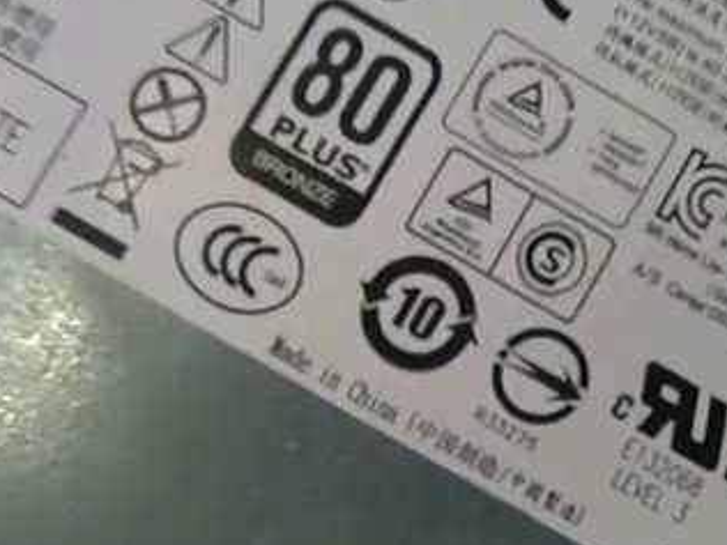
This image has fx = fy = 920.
depth of the point at x=60, y=272
A rough figure will do. Answer: Approx. 6 cm.
Tell me if the point at x=178, y=525 is nearer to the camera than 3.3 cm. Reply YES or NO. Answer: NO.
need distance the point at x=684, y=286 to the point at x=203, y=364
A rough figure will do. Answer: Approx. 3 cm.
what is distance of the point at x=684, y=286 to the camera
A rough figure will do. Answer: Approx. 5 cm.
